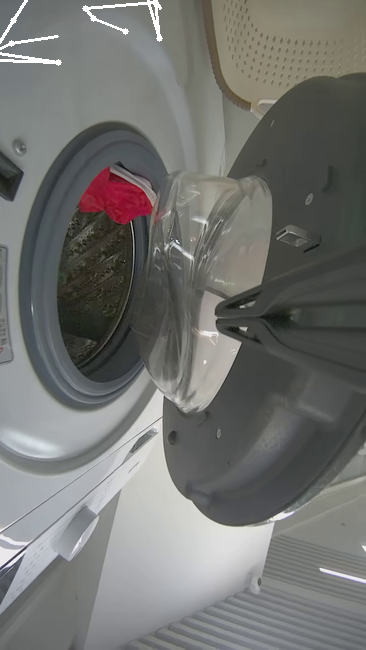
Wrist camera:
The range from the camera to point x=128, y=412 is 15.1 inches.
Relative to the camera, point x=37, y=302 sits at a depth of 7.3 inches.
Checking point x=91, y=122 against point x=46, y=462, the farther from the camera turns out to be point x=46, y=462.
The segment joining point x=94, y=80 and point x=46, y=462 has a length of 12.3 inches.
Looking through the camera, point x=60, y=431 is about 9.4 inches away.
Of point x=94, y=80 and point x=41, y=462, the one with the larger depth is point x=41, y=462.
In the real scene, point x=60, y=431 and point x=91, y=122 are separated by 10.6 inches, point to point.
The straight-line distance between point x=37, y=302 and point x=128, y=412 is 9.9 inches.
